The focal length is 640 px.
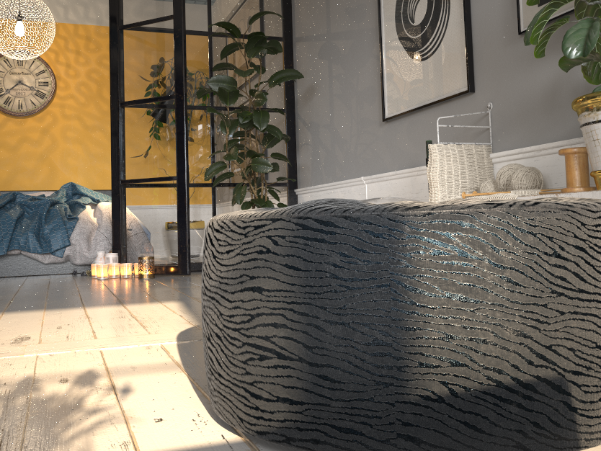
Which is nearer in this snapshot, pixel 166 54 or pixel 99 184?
pixel 166 54

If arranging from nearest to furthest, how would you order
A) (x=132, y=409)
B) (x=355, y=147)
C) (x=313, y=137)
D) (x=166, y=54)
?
(x=132, y=409), (x=355, y=147), (x=166, y=54), (x=313, y=137)

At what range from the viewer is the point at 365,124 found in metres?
3.85

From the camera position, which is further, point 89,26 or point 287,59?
point 89,26

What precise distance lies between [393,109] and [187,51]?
1.92m

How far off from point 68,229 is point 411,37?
9.51 feet

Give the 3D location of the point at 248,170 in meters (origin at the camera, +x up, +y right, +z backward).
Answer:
(0.38, -0.36, -4.33)

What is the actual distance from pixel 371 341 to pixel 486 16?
233cm

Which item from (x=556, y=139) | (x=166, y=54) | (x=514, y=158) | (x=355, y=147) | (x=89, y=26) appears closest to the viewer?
(x=556, y=139)

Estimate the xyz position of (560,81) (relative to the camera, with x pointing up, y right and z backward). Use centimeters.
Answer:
(54, 97, -237)

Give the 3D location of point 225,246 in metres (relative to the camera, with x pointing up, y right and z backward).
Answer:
(-0.03, -0.11, -0.96)

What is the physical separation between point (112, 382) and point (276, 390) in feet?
2.02

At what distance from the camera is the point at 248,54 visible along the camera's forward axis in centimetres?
414

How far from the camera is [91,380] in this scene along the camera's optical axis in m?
1.36

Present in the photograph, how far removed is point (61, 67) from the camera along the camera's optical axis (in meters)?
6.84

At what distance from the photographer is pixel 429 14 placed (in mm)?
3114

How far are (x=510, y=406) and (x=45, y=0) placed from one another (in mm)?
7238

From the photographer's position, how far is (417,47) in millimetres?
3231

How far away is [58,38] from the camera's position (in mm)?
6832

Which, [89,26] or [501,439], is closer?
[501,439]

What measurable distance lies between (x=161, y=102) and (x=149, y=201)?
683 millimetres

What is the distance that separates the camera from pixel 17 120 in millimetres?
6681

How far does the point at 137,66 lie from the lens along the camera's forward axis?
14.4 feet
